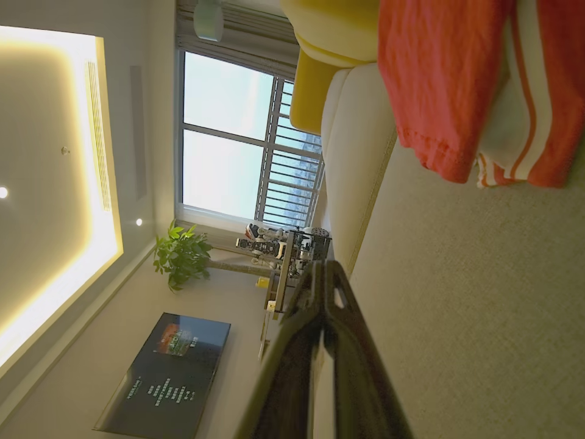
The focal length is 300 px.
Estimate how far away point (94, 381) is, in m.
2.453
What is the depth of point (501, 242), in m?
0.174
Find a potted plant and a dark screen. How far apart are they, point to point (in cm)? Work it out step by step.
Potted plant: pixel (182, 255), depth ≈ 364.7 cm
Dark screen: pixel (166, 372), depth ≈ 258.5 cm
Offset across the image ≈ 103.5 cm
Depth offset = 364.7 - 258.5 = 106.2 cm
Straight-line distance = √(offset across the image² + depth offset²) = √(103.5² + 106.2²) = 148.3 cm
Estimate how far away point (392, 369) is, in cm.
27.8
